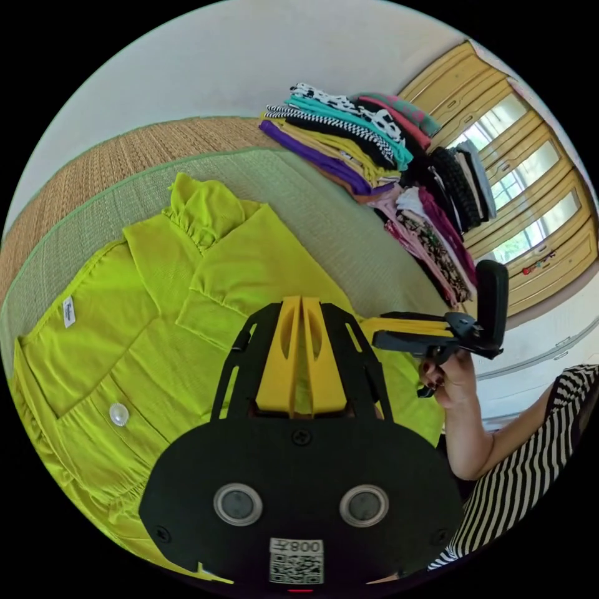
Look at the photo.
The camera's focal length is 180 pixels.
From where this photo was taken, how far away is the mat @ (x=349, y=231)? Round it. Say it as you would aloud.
thirty-two centimetres
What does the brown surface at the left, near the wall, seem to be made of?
Woven straw or a similar fibre
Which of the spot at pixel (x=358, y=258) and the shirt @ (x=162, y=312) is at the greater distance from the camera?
the spot at pixel (x=358, y=258)
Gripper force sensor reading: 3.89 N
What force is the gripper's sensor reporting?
The gripper's force sensor reports 3.89 N.
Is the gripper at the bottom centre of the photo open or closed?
Its two yellow fingers are close together, so it looks closed or nearly closed.
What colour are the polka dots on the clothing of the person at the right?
It has black and white stripes, not polka dots
